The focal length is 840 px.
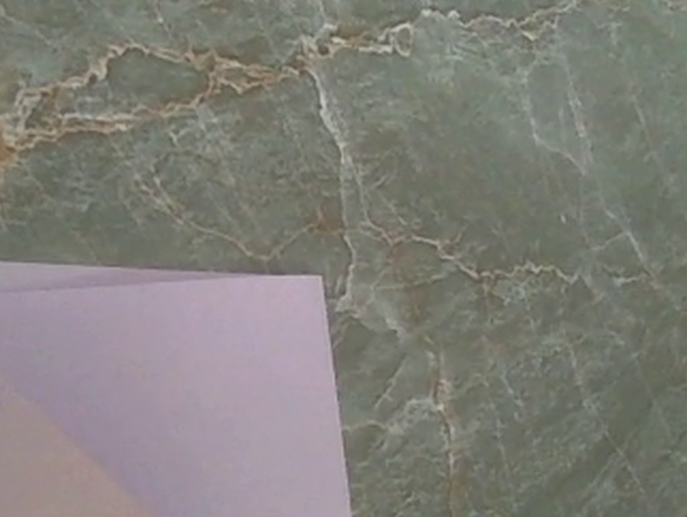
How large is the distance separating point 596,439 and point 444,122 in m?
0.068

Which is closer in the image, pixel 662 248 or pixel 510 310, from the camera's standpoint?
pixel 510 310

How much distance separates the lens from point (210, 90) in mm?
125

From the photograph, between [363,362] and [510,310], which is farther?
[510,310]

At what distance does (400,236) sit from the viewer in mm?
145

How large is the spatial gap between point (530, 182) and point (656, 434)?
0.060 m

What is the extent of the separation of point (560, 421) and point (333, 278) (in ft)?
0.191

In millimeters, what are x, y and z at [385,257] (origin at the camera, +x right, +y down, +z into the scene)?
(7, 0, 142)

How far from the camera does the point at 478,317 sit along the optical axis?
154mm

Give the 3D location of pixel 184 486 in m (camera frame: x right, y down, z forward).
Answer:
(-0.019, 0.027, 0.096)

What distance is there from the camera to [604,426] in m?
0.172

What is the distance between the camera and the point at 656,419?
18.4 cm

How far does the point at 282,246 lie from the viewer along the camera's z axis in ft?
0.420

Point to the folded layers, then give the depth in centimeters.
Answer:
[41,428], 8.4 centimeters

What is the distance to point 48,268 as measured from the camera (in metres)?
0.102

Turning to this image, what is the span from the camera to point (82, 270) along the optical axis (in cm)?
10.5

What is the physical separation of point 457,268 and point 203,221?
5.2 cm

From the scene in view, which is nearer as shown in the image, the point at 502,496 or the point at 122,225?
the point at 122,225
